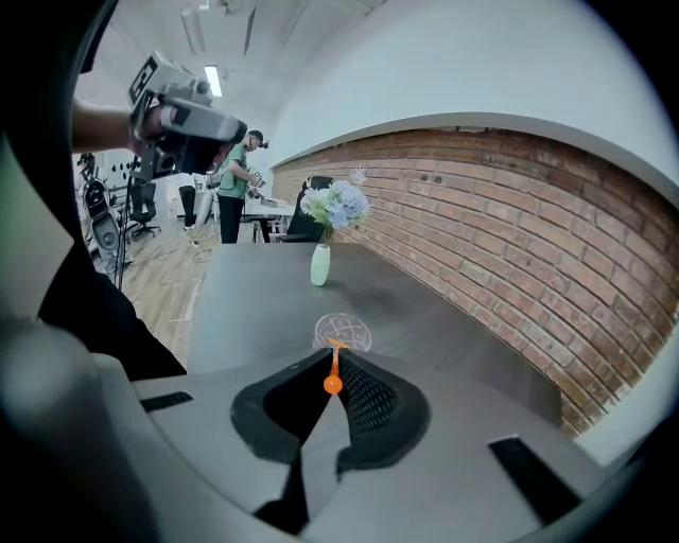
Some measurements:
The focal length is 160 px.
Camera-to-spot at (x=476, y=325) range (centimetres)? Use a full sentence.
From where the picture was taken, the spot at (x=476, y=325) is about 45.3 centimetres away.
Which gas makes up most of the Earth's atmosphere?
Nitrogen
For this image, determine the depth of the spot at (x=242, y=246). In centimetres, please. Use a full sentence.
The range from the camera to the spot at (x=242, y=246) is 65.0 centimetres.
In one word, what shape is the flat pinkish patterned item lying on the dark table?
Round
Compute the depth difference, the spot at (x=329, y=193) minus the point seen at (x=342, y=333). In centimetres, please. Use a full sentence.
The spot at (x=329, y=193) is farther from the camera than the point seen at (x=342, y=333) by 5.8 centimetres.
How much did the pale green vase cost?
Can't tell from the photo
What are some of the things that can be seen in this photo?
Table, flowers, vase, brick wall, people, gripper, chairs
